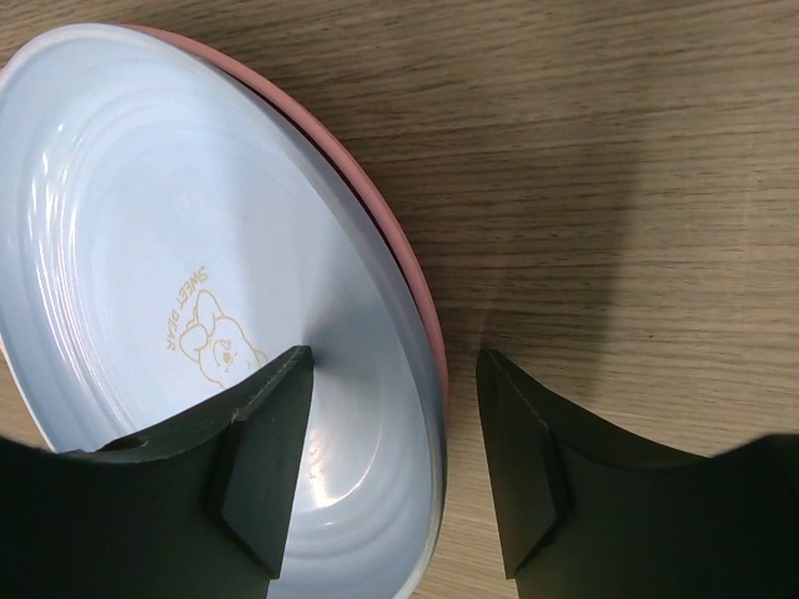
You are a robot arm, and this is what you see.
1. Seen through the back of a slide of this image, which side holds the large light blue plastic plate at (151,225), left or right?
Right
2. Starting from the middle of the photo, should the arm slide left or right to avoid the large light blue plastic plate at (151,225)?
Right
